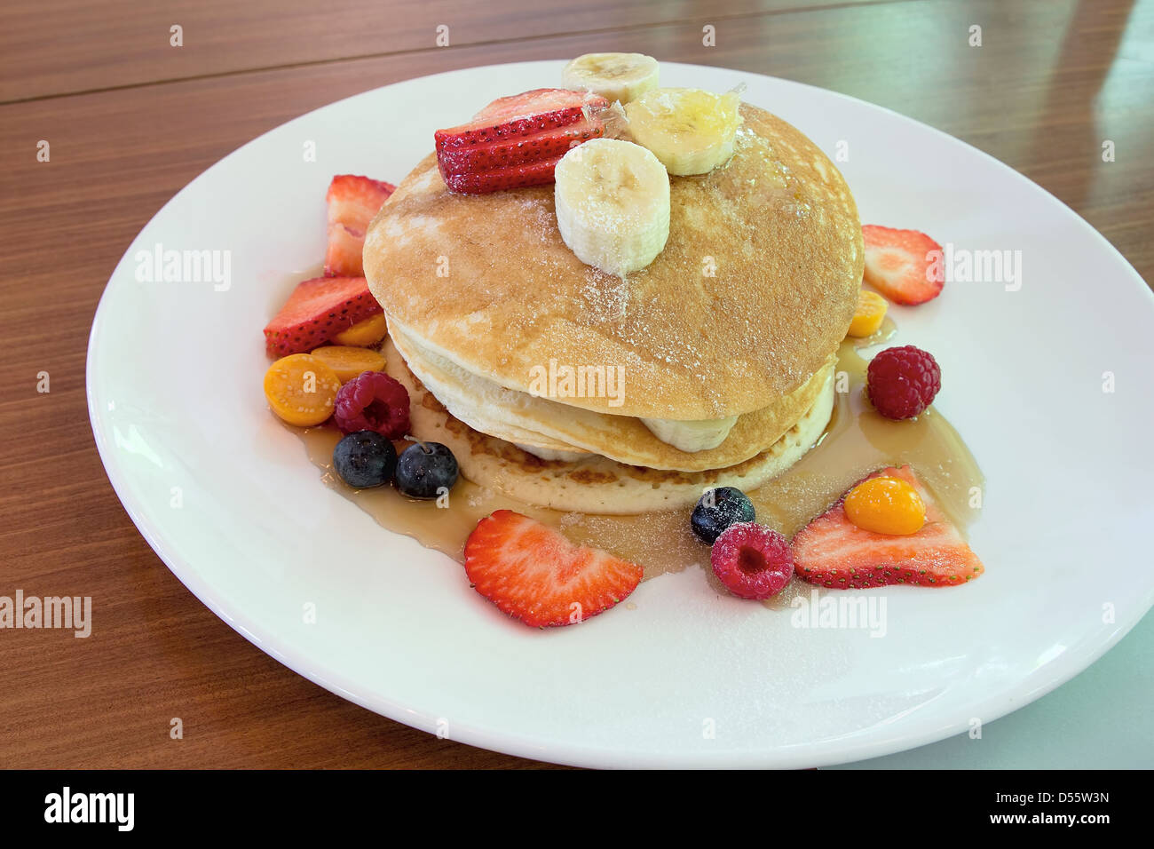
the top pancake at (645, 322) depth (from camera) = 0.323 meters
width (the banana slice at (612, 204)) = 0.028 meters
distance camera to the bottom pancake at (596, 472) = 0.348 meters
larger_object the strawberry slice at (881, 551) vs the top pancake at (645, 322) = The top pancake
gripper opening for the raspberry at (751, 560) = 0.020 meters
